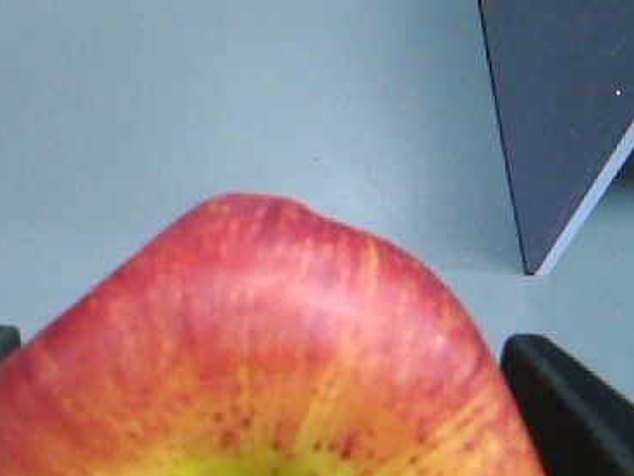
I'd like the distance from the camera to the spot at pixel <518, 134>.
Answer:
About 1238mm from the camera.
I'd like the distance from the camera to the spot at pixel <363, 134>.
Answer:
About 1314mm from the camera.
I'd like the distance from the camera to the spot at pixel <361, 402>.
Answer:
About 94mm from the camera.
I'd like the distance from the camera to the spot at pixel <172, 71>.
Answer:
About 1358mm from the camera.
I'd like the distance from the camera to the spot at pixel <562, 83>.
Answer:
About 1062mm from the camera.
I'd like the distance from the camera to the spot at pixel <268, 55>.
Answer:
About 1379mm from the camera.
